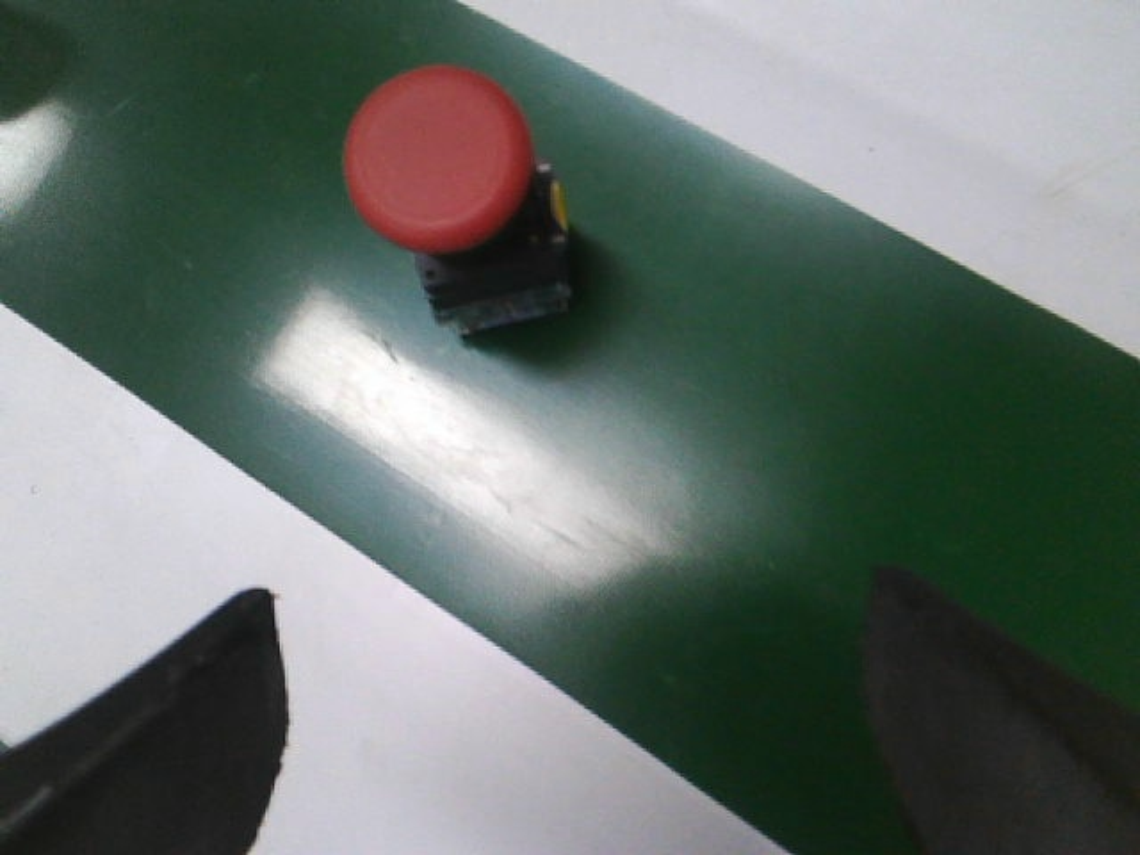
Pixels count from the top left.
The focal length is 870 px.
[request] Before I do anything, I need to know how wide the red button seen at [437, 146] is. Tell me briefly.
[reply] The physical width of the red button seen at [437, 146] comes out to 3.6 cm.
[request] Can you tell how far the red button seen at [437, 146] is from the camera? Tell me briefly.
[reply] The red button seen at [437, 146] is at a depth of 16.7 cm.
